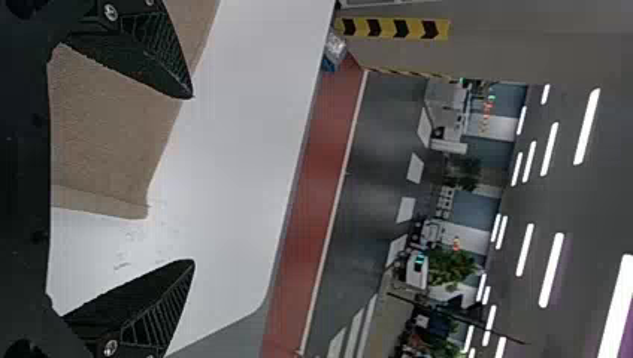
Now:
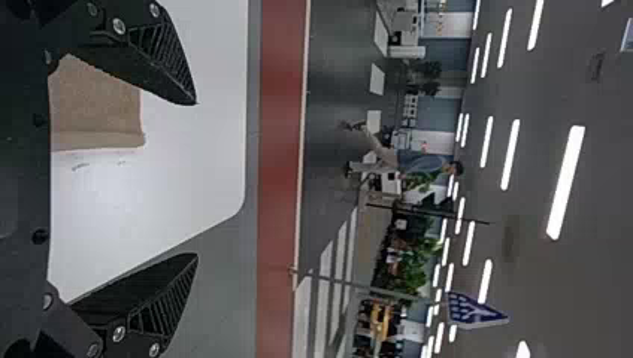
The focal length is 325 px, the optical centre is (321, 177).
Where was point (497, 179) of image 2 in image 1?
[535, 294]
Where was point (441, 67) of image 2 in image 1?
[481, 165]
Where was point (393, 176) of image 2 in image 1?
[419, 268]
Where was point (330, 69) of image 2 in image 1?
[372, 152]
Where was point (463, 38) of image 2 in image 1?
[506, 140]
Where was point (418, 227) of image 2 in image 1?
[441, 328]
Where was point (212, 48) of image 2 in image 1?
[269, 154]
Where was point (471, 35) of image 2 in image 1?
[514, 139]
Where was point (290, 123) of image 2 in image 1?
[324, 199]
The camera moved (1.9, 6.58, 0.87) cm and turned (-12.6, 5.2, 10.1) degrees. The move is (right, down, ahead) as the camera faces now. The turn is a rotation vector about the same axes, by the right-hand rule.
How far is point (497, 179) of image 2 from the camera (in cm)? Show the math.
In image 1: (535, 294)
Lens distortion: small
Corrected for the turn = (535, 294) rotated by (12.6, -5.2, -10.1) degrees = (497, 182)
Disparity in y = 182 - 179 = 3 px, too small to triangulate
Depth: about 653.5 cm
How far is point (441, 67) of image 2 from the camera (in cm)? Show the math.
In image 1: (481, 165)
Lens distortion: small
Corrected for the turn = (481, 165) rotated by (12.6, -5.2, -10.1) degrees = (441, 68)
Disparity in y = 68 - 67 = 1 px, too small to triangulate
Depth: about 1301.9 cm
